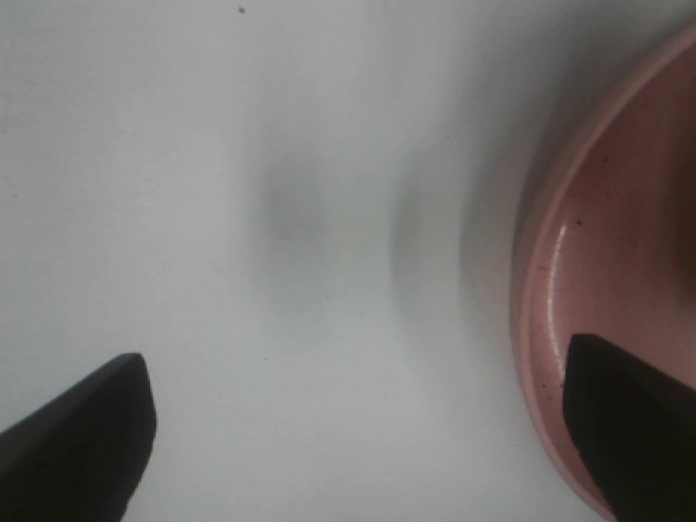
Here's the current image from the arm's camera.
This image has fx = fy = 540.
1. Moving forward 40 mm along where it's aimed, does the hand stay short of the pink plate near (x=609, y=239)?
Yep
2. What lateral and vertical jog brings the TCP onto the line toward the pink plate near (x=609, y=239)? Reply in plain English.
Move 92 mm to the right and 7 mm up.
